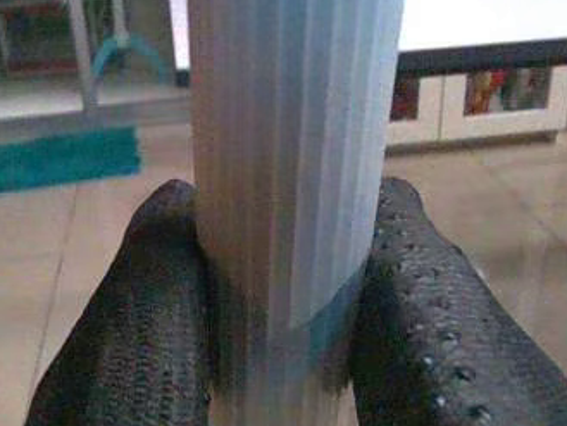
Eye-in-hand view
* **can see the ribbed blue handle:** 1.
* **the spot at (340, 307) z distance from camera:** 8 cm.
* **the spot at (200, 11) depth (from camera):** 6 cm.
